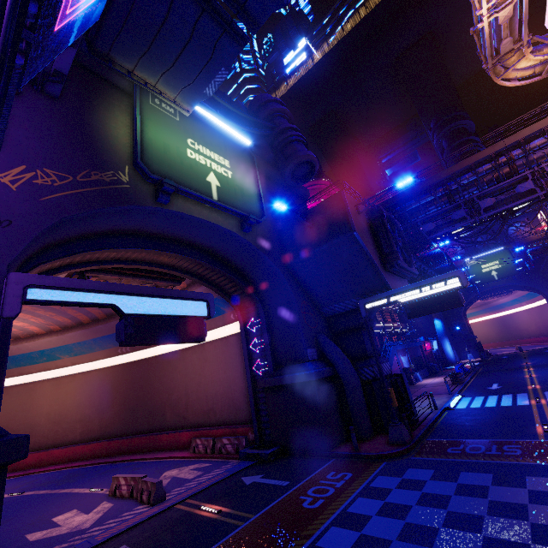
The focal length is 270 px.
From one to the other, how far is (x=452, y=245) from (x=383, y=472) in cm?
6067

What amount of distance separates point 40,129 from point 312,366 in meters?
15.8

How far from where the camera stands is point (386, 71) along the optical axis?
67188mm

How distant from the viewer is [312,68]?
245 ft

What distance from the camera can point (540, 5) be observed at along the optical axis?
53812 millimetres

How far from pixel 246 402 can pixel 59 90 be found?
19291mm

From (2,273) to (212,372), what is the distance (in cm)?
1665

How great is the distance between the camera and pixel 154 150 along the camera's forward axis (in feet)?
39.5

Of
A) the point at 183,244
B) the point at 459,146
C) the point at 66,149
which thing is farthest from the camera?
the point at 459,146

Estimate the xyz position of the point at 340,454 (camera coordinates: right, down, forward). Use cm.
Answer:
(326, 886, 1347)

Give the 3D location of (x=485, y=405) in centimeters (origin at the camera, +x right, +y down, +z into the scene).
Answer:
(1397, 866, 1806)

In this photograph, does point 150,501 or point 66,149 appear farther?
point 150,501

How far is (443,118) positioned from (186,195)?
6842 cm

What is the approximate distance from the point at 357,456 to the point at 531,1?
91772 millimetres

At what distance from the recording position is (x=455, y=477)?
9508 mm

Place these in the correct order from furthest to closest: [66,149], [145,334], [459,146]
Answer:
[459,146] → [66,149] → [145,334]

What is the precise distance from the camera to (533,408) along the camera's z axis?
1547 centimetres

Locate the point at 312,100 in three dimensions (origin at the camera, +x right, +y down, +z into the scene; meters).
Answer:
(10.26, -46.71, 73.81)

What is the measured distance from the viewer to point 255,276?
1803cm

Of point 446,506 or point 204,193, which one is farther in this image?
point 204,193

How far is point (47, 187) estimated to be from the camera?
29.2 ft

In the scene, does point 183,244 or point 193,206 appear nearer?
point 193,206

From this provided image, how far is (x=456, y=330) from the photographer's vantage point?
54438 mm
